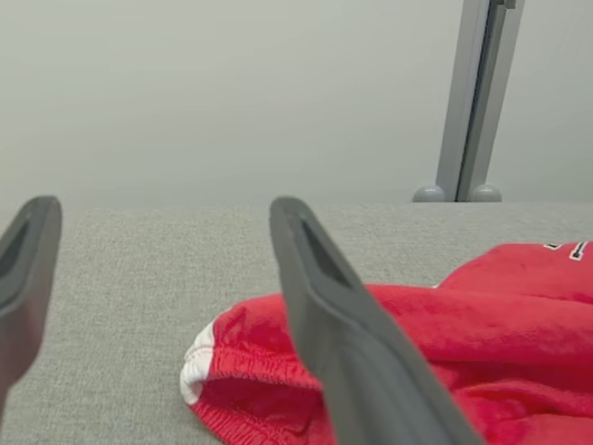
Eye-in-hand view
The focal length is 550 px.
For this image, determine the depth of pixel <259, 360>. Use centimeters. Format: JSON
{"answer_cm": 24.0}
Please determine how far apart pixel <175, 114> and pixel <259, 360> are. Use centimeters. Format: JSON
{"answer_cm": 50.6}
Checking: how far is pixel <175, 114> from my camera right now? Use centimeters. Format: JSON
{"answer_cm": 68.4}
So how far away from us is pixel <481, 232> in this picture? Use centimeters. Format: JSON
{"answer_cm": 42.0}
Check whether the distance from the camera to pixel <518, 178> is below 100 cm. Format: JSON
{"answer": true}
